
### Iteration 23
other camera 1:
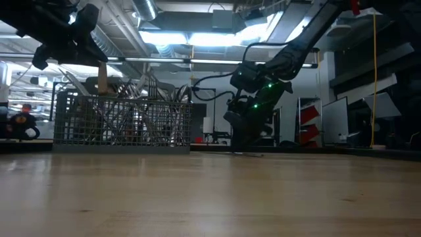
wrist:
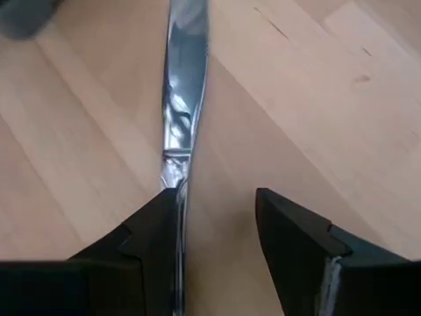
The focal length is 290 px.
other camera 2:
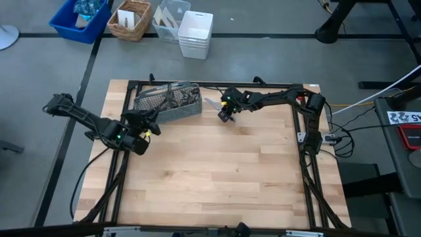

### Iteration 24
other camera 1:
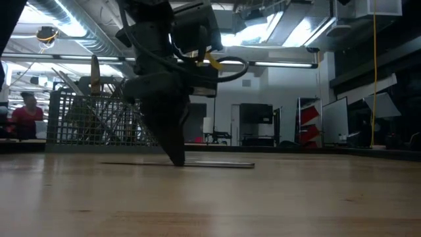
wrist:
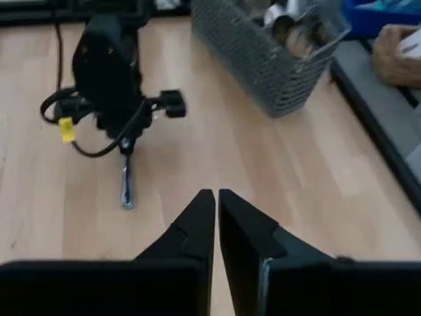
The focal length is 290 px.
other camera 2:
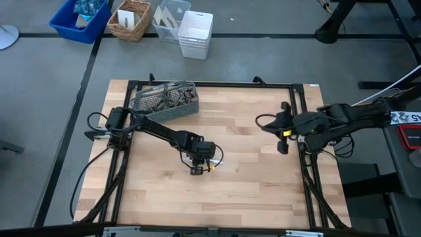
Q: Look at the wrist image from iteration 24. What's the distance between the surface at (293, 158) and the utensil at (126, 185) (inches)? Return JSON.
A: {"estimate_in": 10.9}
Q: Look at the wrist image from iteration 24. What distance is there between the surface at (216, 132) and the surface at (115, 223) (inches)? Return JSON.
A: {"estimate_in": 9.0}
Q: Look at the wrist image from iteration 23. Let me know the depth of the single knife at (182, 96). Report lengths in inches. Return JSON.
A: {"estimate_in": 4.5}
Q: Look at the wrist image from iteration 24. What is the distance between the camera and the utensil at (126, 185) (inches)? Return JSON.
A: {"estimate_in": 16.8}
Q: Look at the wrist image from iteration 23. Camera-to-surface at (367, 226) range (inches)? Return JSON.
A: {"estimate_in": 4.3}
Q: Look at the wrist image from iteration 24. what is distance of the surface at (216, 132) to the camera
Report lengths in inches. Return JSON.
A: {"estimate_in": 19.8}
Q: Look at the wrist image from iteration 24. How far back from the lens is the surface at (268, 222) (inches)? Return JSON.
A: {"estimate_in": 3.1}
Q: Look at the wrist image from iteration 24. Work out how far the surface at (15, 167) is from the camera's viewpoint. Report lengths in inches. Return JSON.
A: {"estimate_in": 16.7}
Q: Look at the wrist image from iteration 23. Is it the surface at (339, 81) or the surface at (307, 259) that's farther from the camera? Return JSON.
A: {"estimate": "surface at (339, 81)"}
